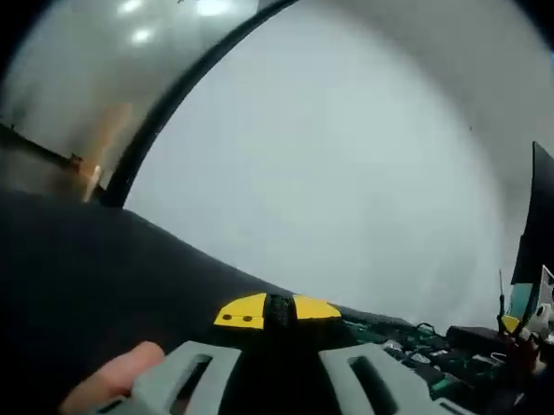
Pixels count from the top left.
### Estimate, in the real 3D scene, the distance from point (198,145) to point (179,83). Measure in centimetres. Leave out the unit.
25.8

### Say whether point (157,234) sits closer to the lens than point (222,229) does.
Yes.

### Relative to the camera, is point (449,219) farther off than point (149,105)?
Yes.

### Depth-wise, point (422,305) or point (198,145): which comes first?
point (198,145)

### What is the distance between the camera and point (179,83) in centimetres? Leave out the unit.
53.4

